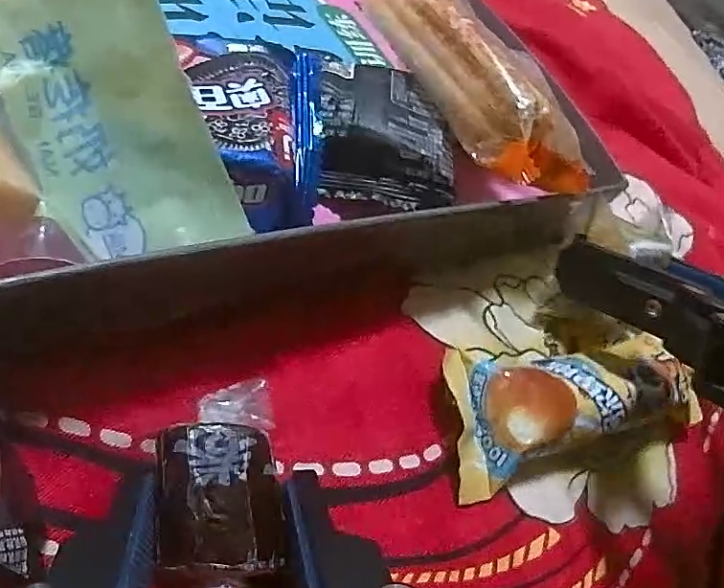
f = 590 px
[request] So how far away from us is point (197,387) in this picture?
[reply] approximately 0.128 meters
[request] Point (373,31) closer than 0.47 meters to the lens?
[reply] yep
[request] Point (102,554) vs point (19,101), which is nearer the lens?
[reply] point (102,554)
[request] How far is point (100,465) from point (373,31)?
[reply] approximately 0.220 meters
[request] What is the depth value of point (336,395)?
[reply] approximately 0.145 meters
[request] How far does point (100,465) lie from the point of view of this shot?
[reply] approximately 0.109 meters
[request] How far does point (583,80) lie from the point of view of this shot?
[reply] approximately 0.344 meters
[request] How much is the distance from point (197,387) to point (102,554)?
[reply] approximately 0.053 meters
